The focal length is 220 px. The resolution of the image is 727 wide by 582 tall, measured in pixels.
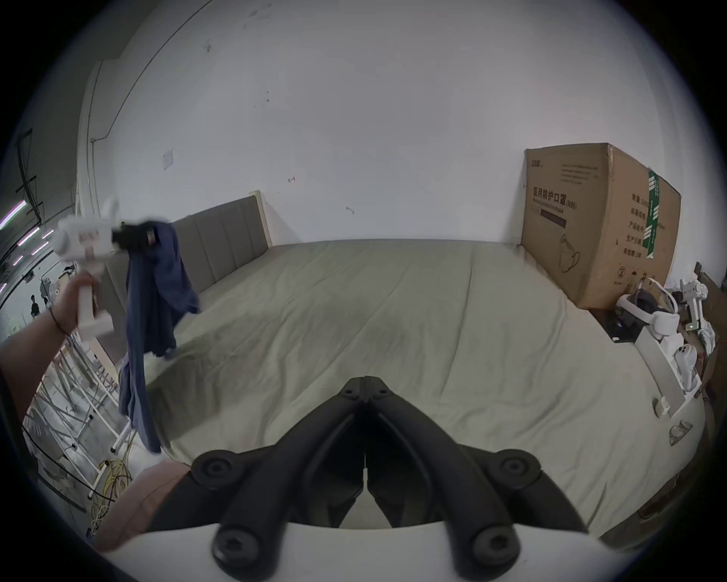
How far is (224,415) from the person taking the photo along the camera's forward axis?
12.18 inches

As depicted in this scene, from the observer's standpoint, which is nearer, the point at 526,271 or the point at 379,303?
the point at 379,303

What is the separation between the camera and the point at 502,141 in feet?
2.363

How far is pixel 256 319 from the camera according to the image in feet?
1.910

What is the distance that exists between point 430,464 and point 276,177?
140.1cm

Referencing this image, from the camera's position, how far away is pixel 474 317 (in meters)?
0.483

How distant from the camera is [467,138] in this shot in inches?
30.31

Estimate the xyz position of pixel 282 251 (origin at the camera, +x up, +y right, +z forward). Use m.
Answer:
(0.226, -0.463, 1.160)

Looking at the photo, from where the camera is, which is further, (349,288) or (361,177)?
(361,177)

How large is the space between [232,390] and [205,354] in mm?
181

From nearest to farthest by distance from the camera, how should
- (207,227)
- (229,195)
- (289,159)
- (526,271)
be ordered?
(526,271) → (207,227) → (289,159) → (229,195)

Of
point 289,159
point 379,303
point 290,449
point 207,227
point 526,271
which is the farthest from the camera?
point 289,159

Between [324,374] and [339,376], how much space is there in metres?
0.030

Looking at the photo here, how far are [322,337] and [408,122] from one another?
1.013 meters

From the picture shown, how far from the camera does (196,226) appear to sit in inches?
30.59

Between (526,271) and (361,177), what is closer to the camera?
(526,271)

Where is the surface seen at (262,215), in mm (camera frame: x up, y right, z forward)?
(485, -646, 1223)

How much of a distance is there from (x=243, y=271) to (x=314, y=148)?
29.61 inches

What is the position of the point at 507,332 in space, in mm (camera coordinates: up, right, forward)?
(-96, 332, 420)

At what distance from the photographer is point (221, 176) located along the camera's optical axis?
3.866 feet

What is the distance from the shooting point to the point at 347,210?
3.672ft

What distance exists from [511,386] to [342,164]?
3.756 feet

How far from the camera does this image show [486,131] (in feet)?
2.366
